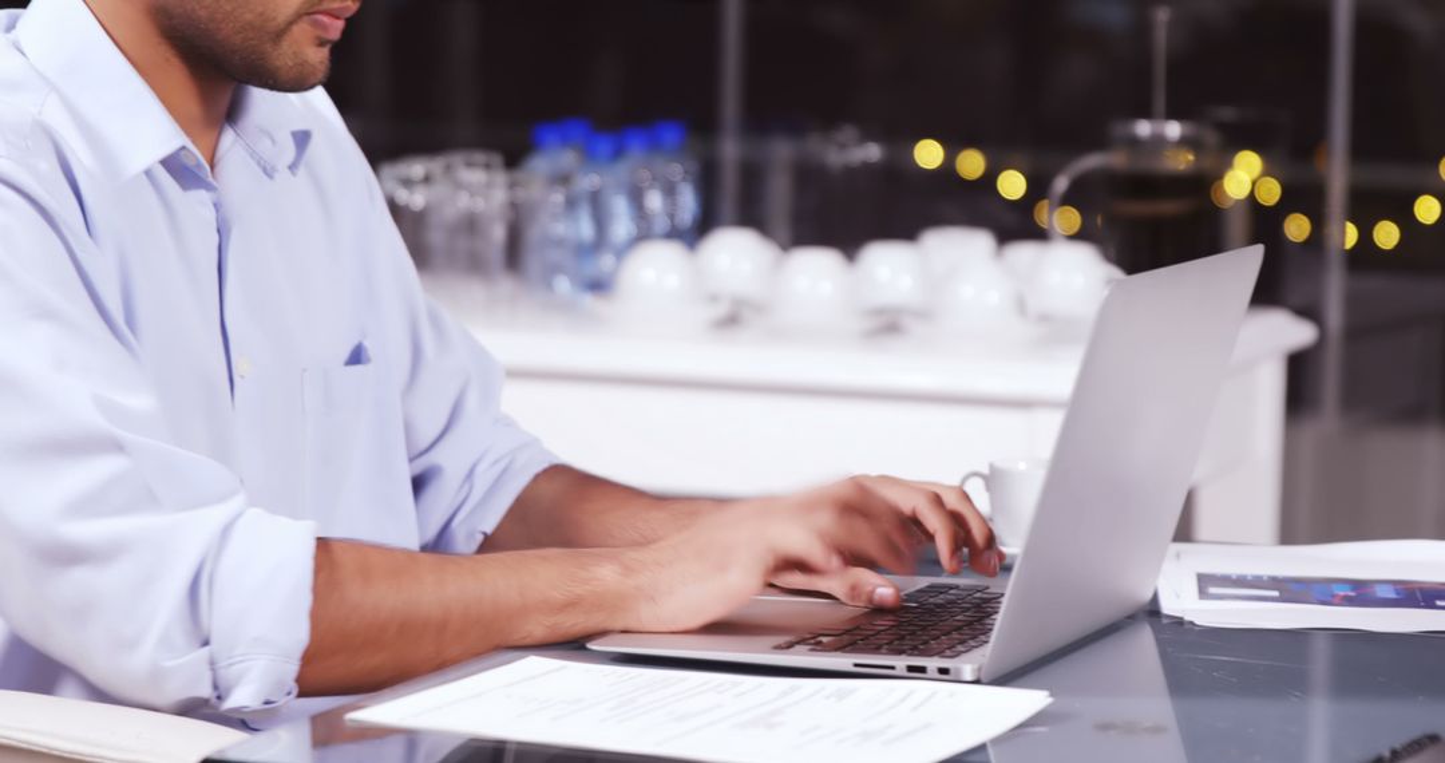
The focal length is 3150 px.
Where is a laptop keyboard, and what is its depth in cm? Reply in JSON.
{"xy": [918, 625], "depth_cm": 178.8}
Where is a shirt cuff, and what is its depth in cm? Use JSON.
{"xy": [260, 611], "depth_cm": 174.0}
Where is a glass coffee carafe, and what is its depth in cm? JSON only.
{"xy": [1152, 192], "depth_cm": 335.9}
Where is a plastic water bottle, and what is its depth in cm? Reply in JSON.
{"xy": [547, 213], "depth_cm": 335.7}
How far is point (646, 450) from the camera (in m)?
3.130
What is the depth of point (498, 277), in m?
3.379
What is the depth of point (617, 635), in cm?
177.8
